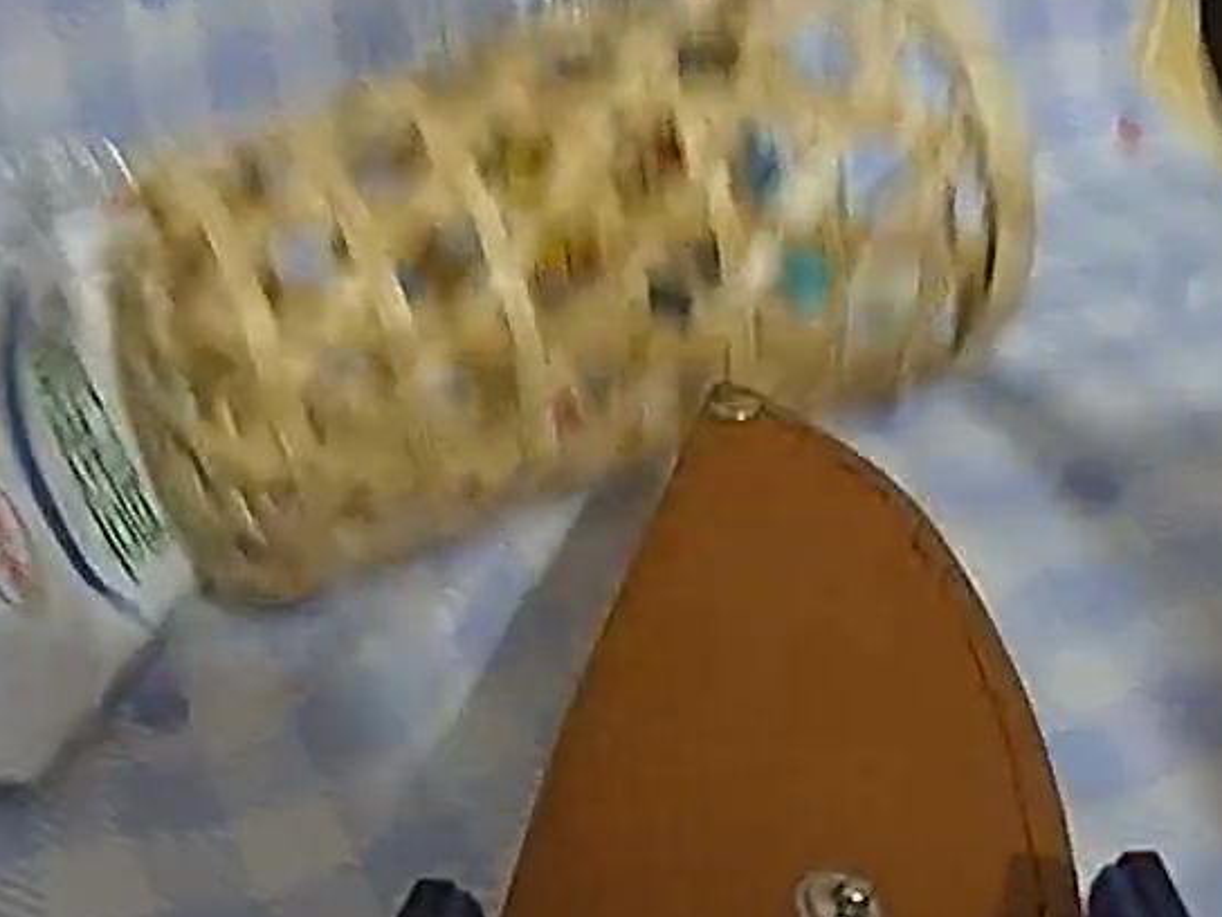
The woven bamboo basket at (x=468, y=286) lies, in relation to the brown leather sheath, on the left side of it in the image.
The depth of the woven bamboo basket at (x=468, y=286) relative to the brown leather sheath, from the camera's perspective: farther.
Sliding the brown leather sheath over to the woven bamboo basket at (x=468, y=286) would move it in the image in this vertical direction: up.
